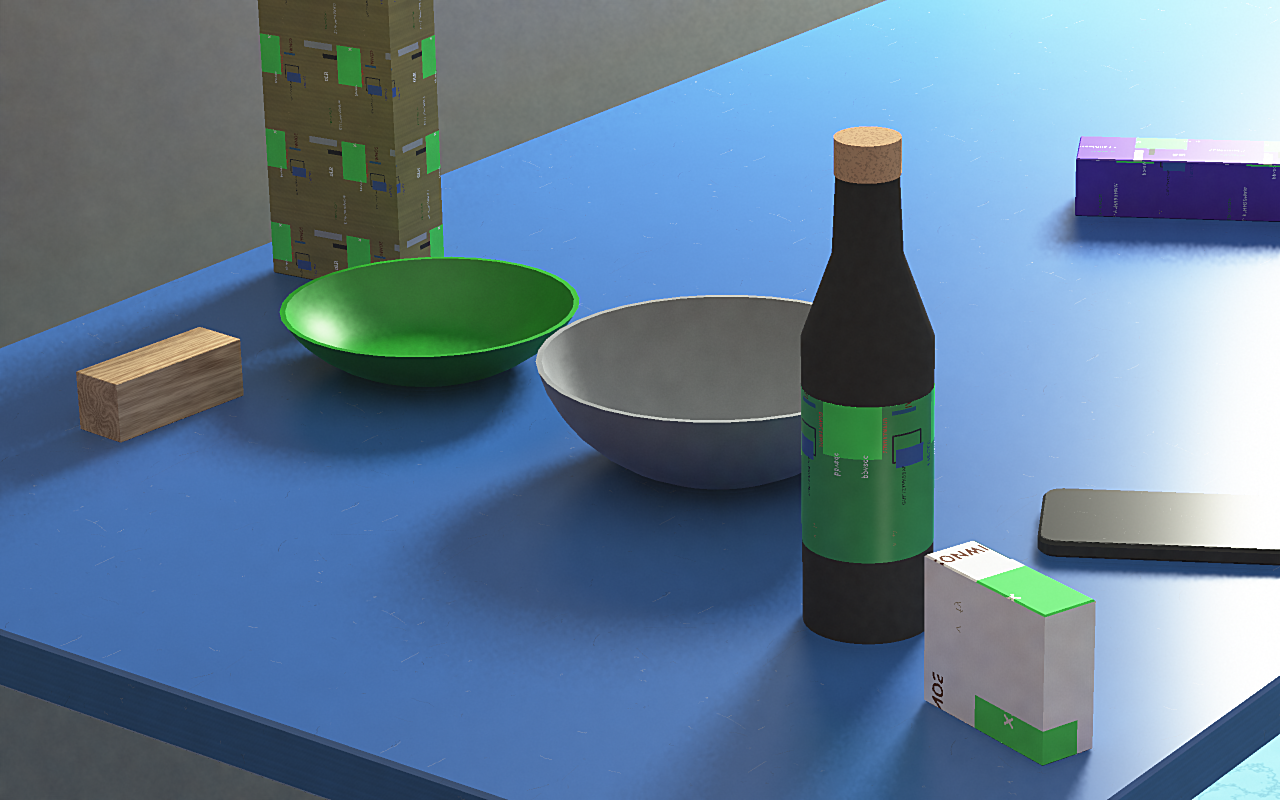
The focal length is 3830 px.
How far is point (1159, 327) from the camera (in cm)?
211.7
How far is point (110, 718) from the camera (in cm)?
173.9
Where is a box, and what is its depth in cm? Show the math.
Position in the image: (1009, 652)
Edges: (1006, 745), (1011, 559)
Span in the image = √((1011 − 1006)² + (745 − 559)²) = 186 px
Physical span ≈ 7.9 cm
Depth = focal length × physical span ÷ span in the image = 3830 × 7.9 ÷ 186 = 162.7 cm
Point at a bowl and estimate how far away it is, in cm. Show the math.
Position in the image: (429, 318)
Edges: (283, 322), (568, 322)
Span in the image = 568 − 283 = 285 px
Physical span ≈ 15.4 cm
Depth = focal length × physical span ÷ span in the image = 3830 × 15.4 ÷ 285 = 207.0 cm
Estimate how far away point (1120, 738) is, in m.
1.64
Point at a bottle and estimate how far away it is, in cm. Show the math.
Position in the image: (867, 412)
Edges: (868, 126), (868, 643)
Span in the image = 643 − 126 = 517 px
Physical span ≈ 23.6 cm
Depth = focal length × physical span ÷ span in the image = 3830 × 23.6 ÷ 517 = 174.8 cm
